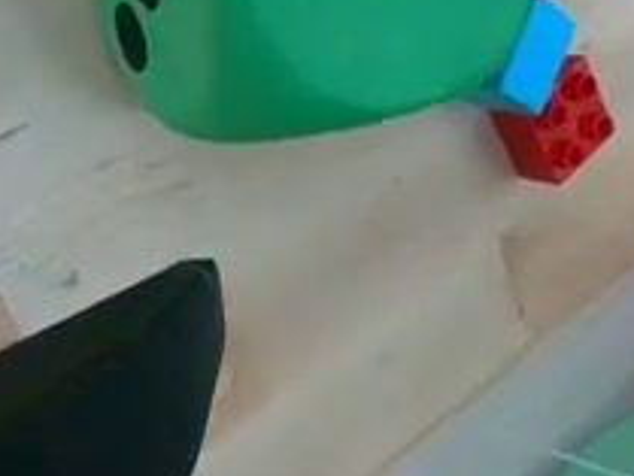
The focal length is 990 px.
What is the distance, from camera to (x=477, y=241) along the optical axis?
0.327m

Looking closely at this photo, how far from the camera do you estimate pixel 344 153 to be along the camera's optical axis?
29.4cm

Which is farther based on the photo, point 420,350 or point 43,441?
point 420,350

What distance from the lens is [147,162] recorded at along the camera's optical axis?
10.41 inches

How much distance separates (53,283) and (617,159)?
0.666 ft

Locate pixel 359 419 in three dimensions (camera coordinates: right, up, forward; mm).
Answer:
(15, -56, 316)

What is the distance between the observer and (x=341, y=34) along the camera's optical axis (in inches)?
7.68

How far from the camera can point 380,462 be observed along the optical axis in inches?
12.72

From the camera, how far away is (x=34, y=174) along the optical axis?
251mm

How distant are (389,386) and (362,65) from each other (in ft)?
0.481

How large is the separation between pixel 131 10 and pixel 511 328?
0.590 ft

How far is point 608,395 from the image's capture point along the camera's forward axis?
0.358 metres

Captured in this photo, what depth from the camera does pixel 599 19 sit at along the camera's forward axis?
1.105 ft

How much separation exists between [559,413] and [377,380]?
0.086 m

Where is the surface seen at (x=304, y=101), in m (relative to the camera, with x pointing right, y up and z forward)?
(-0.002, 0.027, 0.197)

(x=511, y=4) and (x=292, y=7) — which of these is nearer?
(x=292, y=7)

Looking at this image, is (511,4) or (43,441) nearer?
(43,441)

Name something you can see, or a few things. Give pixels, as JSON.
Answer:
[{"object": "blue block", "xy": [535, 53]}]
